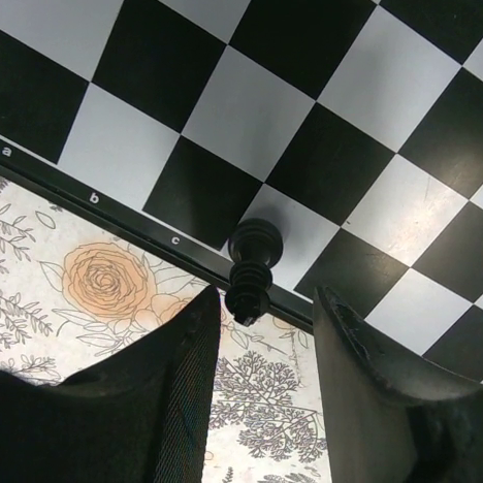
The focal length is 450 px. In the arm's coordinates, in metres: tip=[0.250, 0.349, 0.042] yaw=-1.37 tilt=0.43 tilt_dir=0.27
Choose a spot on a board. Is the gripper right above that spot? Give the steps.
Board: pixel (453, 129)
Going straight down, the gripper lands at: (268, 295)
Gap right in the image ≈ 0.058 m
Gap up in the image ≈ 0.051 m
Image right, in the arm's axes = (cos(yaw), sin(yaw)) = (cos(-1.37), sin(-1.37)) = (0.199, -0.980)
Image up, in the arm's axes = (-sin(yaw), cos(yaw)) = (0.980, 0.199)
Move = gap right * image right + gap up * image up = 0.058 * (0.199, -0.980) + 0.051 * (0.980, 0.199) = (0.062, -0.047) m
Target = tip + move = (0.250, 0.349) + (0.062, -0.047) = (0.312, 0.302) m
Distance to move = sqrt(0.062^2 + (-0.047)^2) = 0.078 m
Lined up (within 0.02 m)? 0.078 >= 0.02, so no
